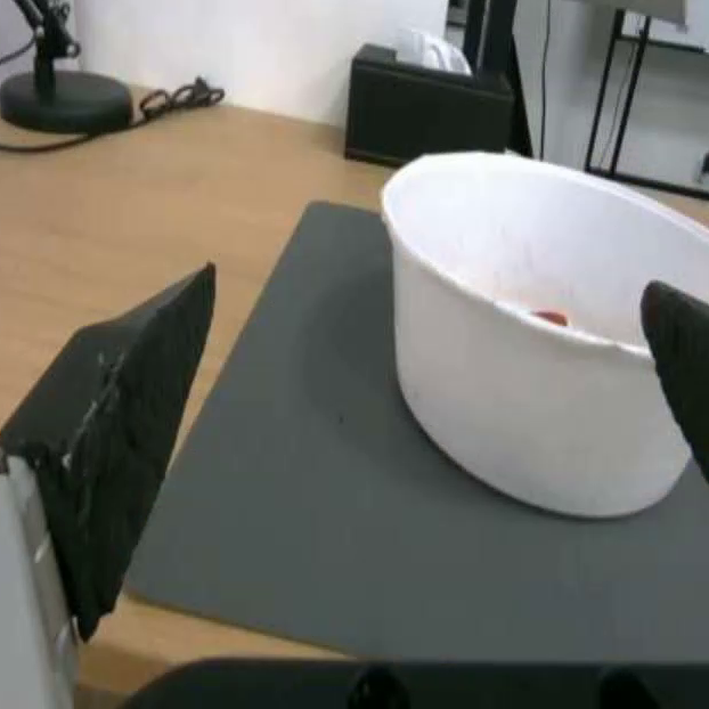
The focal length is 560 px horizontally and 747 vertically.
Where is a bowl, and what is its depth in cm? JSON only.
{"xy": [543, 347], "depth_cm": 25.8}
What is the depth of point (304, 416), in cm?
34.2
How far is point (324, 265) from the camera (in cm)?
49.0
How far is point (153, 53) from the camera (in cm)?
82.4
